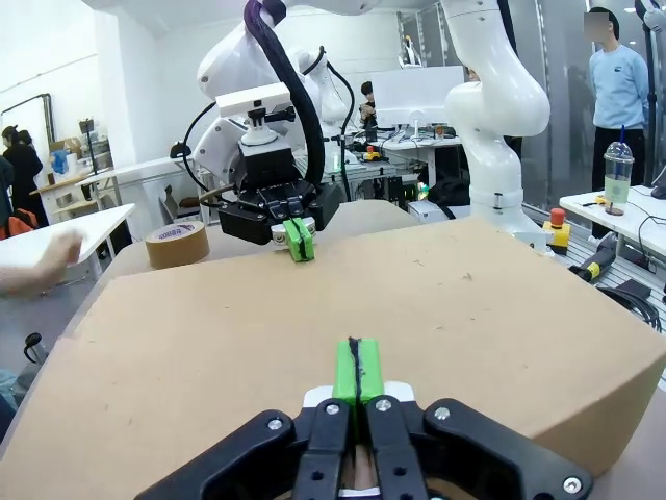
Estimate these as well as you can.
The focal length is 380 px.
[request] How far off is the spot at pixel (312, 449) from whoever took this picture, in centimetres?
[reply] Approx. 8 centimetres.
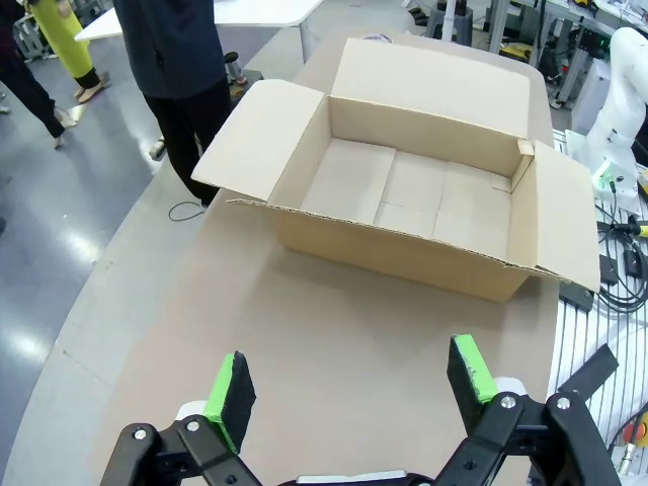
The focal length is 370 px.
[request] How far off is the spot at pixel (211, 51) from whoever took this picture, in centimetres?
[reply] Approx. 96 centimetres.
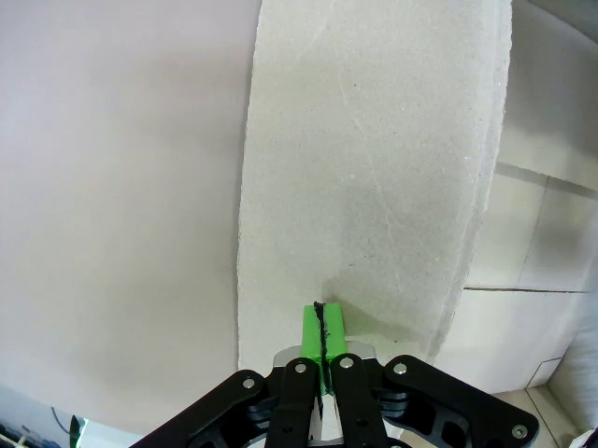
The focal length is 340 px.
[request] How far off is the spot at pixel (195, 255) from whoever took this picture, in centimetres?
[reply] Approx. 22 centimetres.
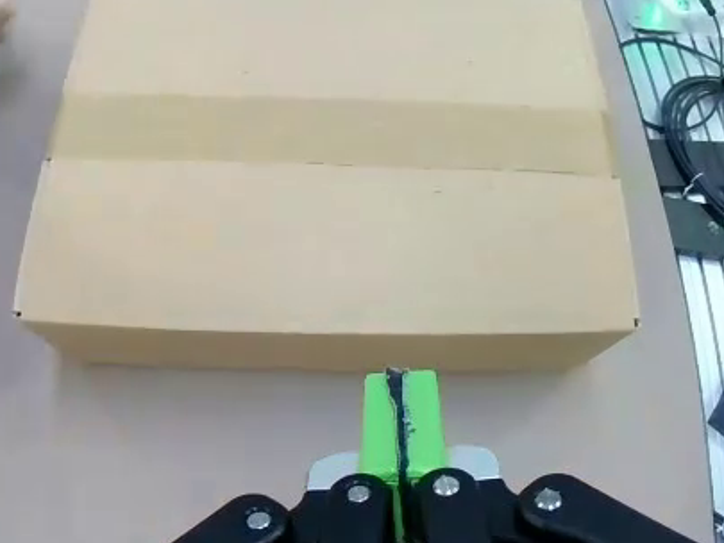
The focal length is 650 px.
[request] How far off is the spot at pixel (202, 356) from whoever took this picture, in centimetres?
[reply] Approx. 39 centimetres.
